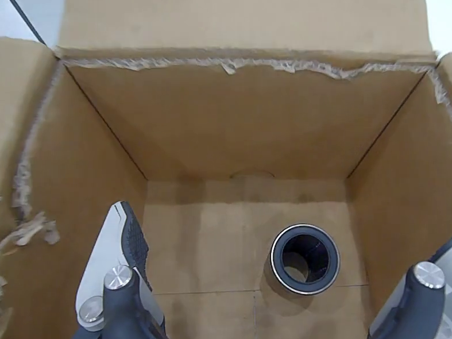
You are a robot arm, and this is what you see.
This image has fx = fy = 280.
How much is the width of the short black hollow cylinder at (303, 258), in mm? Approximately 52 mm.
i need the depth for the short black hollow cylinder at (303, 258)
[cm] Approximately 25 cm.
